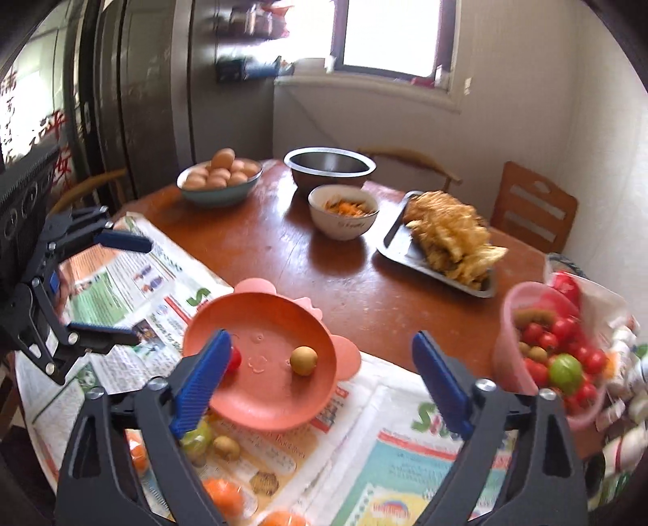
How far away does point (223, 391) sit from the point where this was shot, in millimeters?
197 mm
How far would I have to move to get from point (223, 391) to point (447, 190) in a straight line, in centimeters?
119.9 cm
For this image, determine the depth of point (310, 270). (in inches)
13.4 in
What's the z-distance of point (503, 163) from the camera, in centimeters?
85.0 cm
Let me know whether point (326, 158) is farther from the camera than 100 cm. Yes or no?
no
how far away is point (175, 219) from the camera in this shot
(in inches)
16.3 in
